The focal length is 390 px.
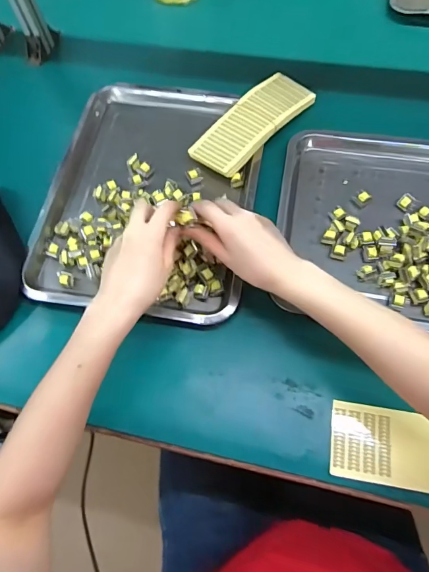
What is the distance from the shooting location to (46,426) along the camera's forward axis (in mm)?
352

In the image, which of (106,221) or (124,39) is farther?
(124,39)

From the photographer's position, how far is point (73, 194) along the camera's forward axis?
0.567 meters

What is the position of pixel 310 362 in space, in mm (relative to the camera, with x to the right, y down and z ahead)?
(110, 88, 455)

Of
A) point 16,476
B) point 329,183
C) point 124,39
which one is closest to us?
point 16,476

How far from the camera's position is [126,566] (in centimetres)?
62.5

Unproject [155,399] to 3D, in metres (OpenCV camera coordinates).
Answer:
(-0.081, 0.154, 0.538)

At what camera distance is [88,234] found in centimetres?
50.6

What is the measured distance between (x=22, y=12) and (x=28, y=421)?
676 mm

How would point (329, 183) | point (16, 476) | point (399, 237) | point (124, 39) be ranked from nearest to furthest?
point (16, 476) < point (399, 237) < point (329, 183) < point (124, 39)

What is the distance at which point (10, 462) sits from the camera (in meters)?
0.342

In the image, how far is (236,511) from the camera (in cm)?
55.7

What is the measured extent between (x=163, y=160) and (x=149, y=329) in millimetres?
252

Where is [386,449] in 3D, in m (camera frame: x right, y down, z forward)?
(0.180, 0.171, 0.415)

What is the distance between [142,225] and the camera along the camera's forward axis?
0.399m

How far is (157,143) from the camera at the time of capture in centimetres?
60.1

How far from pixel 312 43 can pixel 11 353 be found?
96.9cm

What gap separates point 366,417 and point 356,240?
0.708ft

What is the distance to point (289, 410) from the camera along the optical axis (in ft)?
1.449

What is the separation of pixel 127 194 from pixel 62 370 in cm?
26.2

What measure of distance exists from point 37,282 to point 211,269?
22.3cm

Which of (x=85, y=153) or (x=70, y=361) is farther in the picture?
(x=85, y=153)

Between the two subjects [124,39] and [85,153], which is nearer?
[85,153]
